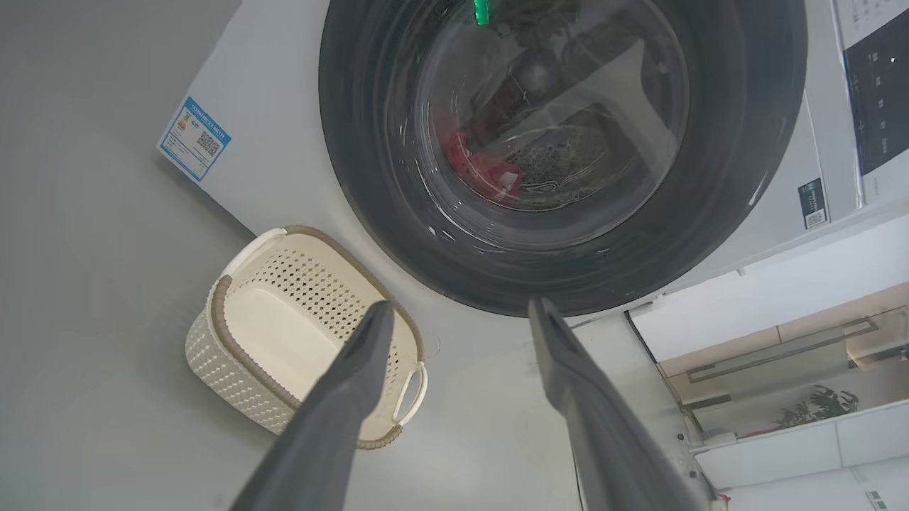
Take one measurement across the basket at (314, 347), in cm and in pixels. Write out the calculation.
Actual size ≈ 23.8 cm
Opposite edges: (256, 422), (371, 275)
Size in the image = √((371 − 256)² + (422 − 275)²) = 187 px
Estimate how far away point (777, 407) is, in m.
3.63
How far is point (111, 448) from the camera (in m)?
0.32
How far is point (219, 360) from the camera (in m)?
0.34
